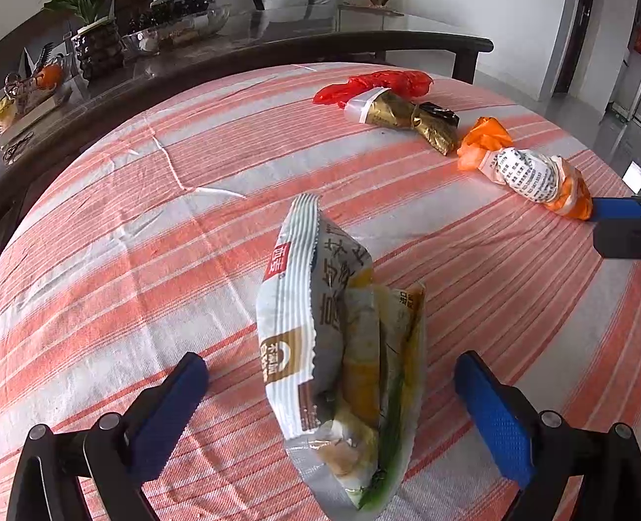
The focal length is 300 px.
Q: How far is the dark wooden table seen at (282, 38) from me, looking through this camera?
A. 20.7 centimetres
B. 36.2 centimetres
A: B.
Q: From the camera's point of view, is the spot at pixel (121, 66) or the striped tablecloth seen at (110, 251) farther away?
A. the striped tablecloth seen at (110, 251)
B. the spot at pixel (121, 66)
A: B.
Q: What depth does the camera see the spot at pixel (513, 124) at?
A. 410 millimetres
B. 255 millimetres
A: B.
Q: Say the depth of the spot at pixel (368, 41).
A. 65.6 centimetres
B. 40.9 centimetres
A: B.
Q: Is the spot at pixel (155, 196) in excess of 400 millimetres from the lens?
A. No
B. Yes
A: A.
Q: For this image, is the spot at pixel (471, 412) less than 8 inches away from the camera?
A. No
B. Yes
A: B.
